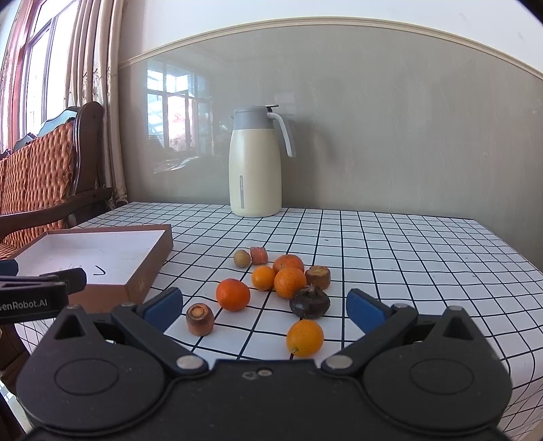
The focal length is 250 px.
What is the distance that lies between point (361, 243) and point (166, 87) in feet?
2.551

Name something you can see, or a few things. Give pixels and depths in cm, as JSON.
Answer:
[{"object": "tangerine", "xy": [233, 294], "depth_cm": 28.0}, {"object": "checked tablecloth", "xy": [390, 244], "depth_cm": 45.3}, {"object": "small pale round fruit", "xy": [242, 258], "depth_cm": 38.6}, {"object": "yellow-orange citrus", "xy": [304, 338], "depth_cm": 20.9}, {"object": "cream thermos jug", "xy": [255, 163], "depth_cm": 58.6}, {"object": "carrot stub", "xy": [200, 319], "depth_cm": 24.0}]

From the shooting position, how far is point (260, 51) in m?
0.612

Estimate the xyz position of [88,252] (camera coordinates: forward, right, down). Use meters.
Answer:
(0.426, -0.367, 0.044)

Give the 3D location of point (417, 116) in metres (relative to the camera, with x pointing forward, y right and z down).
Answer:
(0.560, 0.417, -0.320)

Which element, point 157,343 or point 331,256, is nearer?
point 157,343

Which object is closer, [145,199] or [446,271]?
[446,271]

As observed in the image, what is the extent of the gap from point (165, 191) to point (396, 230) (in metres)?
0.740

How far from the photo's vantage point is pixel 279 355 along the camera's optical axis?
222 millimetres

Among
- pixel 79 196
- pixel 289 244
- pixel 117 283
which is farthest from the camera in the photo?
pixel 79 196

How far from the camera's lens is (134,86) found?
74.0 cm

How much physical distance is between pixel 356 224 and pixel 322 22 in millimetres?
589

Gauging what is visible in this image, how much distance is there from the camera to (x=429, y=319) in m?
0.077

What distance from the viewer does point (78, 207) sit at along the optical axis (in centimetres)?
65.9

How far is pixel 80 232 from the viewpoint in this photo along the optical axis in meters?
0.434

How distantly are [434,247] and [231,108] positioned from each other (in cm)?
65.0

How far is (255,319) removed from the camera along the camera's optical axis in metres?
0.277

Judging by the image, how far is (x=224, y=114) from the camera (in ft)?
2.306
